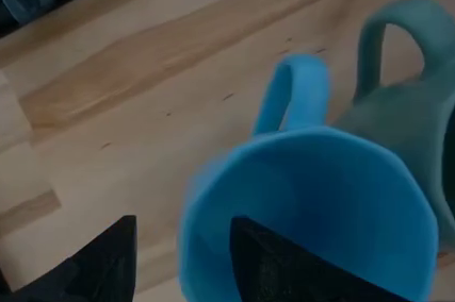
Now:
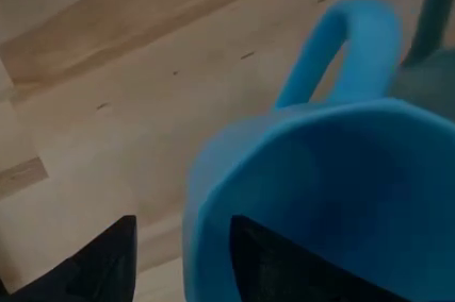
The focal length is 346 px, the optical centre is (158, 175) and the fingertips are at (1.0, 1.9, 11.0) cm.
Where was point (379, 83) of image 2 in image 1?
[317, 115]
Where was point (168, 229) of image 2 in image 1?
[166, 251]
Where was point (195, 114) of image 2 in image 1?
[185, 148]
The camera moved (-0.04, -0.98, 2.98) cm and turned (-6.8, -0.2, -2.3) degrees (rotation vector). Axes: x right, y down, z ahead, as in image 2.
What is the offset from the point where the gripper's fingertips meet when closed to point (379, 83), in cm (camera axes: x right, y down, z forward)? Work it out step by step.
Match in image 1: (317, 115)
Lens distortion: small
Without the rotation = (317, 115) rotated by (6.8, 0.2, 2.3) degrees = (326, 78)
Disparity in x = 326 - 379 = -53 px
Pixels from centre = 326 - 158 = 168 px
Depth = (focal length × move right - pixels from centre × move ahead) / disparity = (346 × (-0.04) - 168 × 2.98) / (-53) = (-13.84 - 500.64) / (-53) = -514.48 / (-53) = 9.7 cm
Right of the camera = (x - centre x) × depth / focal length = (379 - 158) × 9.7 / 346 = 6.2 cm
Down from the camera = (y - centre y) × depth / focal length = (83 - 175) × 9.7 / 346 = -2.6 cm
Offset = (right, down, depth) - fingertips = (6.2, -2.6, 9.7) - (1.0, 1.9, 11.0) = (5.2, -4.5, -1.3) cm
Between the fingers? no
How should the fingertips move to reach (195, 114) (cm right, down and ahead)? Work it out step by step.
Match in image 1: (185, 148)
Lens distortion: small
Without the rotation = (185, 148) rotated by (6.8, 0.2, 2.3) degrees = (189, 107)
Disparity in y = 107 - 114 = -7 px, too small to triangulate
Estimated depth ≈ 18.2 cm
Right of the camera = (x - centre x) × depth / focal length = (195 - 158) × 18.2 / 346 = 1.9 cm
Down from the camera = (y - centre y) × depth / focal length = (114 - 175) × 18.2 / 346 = -3.2 cm
Offset = (right, down, depth) - fingertips = (1.9, -3.2, 18.2) - (1.0, 1.9, 11.0) = (0.9, -5.1, 7.2) cm
Between the fingers? no
